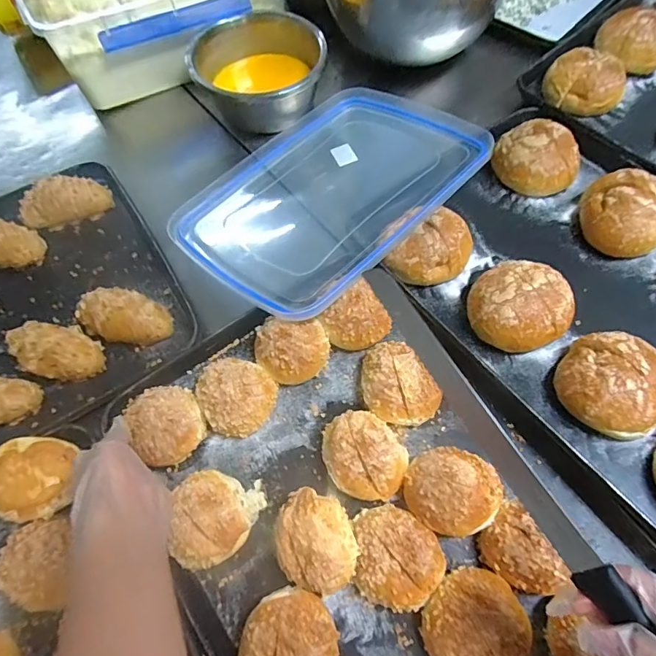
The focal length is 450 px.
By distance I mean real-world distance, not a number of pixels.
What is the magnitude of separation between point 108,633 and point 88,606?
0.94 inches

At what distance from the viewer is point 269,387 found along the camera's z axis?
528mm

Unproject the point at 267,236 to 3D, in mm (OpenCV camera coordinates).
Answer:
(-85, -129, 657)

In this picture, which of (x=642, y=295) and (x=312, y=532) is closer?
(x=312, y=532)

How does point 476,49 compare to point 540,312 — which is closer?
point 540,312

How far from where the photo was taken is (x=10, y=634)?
0.445 meters

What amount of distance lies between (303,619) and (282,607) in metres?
0.023

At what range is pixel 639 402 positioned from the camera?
1.404ft

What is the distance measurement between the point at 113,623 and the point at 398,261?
0.456 meters

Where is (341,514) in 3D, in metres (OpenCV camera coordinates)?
(0.013, 0.182, 0.421)

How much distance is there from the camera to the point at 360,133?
2.401ft

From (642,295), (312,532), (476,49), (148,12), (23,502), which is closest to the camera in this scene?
(312,532)

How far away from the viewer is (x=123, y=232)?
0.707m

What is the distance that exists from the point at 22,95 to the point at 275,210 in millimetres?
591

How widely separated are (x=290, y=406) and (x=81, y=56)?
67.4cm

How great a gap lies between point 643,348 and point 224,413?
461mm

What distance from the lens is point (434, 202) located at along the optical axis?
60.1 centimetres

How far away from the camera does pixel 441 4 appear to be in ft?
2.330

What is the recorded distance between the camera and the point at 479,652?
1.161ft

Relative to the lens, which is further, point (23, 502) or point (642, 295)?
point (642, 295)

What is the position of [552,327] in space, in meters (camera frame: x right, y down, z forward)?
(0.257, 0.000, 0.496)

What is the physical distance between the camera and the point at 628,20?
0.724 meters

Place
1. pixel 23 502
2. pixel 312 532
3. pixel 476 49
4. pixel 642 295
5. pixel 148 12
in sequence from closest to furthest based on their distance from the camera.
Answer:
pixel 312 532 < pixel 23 502 < pixel 642 295 < pixel 148 12 < pixel 476 49
